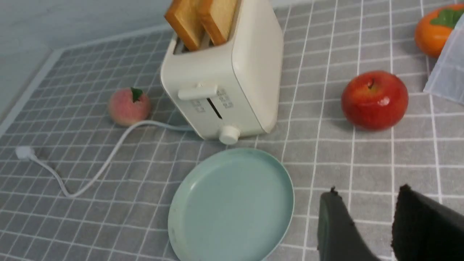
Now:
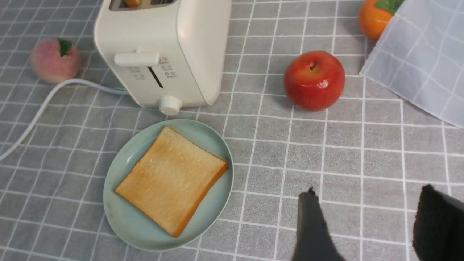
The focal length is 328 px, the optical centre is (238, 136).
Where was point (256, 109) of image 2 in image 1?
[315, 133]
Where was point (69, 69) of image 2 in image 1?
[140, 112]
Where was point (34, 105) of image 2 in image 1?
[109, 146]
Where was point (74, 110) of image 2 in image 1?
[143, 147]
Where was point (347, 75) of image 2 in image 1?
[410, 93]
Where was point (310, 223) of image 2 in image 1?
on the gripper
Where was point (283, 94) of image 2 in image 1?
[342, 118]
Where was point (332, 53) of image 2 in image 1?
[391, 73]
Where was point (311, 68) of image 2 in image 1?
[369, 87]
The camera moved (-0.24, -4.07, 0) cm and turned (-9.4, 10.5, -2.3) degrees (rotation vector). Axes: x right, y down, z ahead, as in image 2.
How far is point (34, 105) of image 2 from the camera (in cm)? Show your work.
Match in image 1: (109, 146)
Lens distortion: small
Without the rotation = (109, 146) rotated by (9.4, -10.5, 2.3) degrees = (32, 83)
Parallax in y = 83 - 105 = -22 px
Pixels from centre = 83 - 136 = -53 px
Depth = (focal length · move down - pixels from centre · move ahead) / parallax = (328 · (-4.07) - (-53) · 0) / (-22) = (-1334.96 - 0) / (-22) = -1334.96 / (-22) = 60.7 cm
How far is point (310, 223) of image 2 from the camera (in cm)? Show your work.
Match in image 1: it moves with the camera, so can't triangulate
Estimated depth ≈ 9.2 cm
